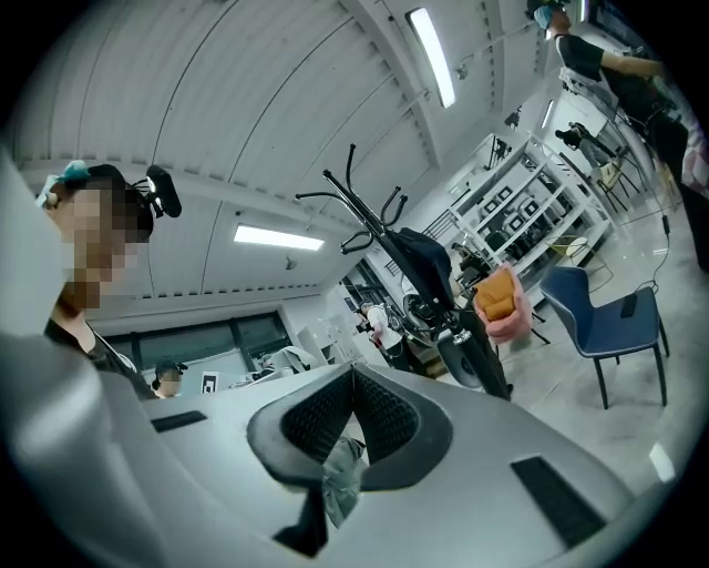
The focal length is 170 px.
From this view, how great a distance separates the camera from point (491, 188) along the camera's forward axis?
190.6cm

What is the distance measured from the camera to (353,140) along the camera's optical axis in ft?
5.01

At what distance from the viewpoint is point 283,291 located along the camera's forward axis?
3.29 m

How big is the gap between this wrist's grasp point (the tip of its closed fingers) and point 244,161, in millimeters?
1808

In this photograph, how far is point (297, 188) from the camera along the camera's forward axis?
1.71 metres

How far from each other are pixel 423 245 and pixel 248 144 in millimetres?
1637

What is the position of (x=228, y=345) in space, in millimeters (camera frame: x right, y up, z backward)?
(-2123, -1072, -2361)

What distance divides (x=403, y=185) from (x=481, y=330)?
2634 millimetres

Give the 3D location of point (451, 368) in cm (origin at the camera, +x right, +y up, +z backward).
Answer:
(72.5, -64.0, -105.8)

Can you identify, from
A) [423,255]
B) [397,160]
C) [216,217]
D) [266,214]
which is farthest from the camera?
[397,160]

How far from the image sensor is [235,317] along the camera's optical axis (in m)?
2.67

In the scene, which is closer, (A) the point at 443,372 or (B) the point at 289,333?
(A) the point at 443,372

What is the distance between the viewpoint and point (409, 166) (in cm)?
230.4

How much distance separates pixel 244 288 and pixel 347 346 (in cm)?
214.1

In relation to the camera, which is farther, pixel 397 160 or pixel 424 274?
pixel 397 160

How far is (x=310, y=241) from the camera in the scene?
2111 millimetres

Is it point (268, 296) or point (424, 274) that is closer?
point (424, 274)

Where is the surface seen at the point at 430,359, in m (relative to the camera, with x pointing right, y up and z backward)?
(1.324, -1.336, -2.591)

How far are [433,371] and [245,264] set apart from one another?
3368 millimetres

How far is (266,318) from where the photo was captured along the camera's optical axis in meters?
3.15

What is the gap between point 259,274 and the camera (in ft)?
8.36

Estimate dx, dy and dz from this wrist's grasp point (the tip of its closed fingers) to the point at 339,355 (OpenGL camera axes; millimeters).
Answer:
(-236, -1207, -2640)

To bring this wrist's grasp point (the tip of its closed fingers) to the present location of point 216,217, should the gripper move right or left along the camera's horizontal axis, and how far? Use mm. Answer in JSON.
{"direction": "left", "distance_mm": 1414}

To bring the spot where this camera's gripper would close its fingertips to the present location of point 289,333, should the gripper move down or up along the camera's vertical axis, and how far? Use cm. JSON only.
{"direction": "down", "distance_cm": 93.0}

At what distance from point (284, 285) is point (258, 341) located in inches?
46.59

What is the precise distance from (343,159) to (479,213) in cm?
198.5

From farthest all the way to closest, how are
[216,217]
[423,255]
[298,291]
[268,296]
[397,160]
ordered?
[298,291], [268,296], [397,160], [216,217], [423,255]
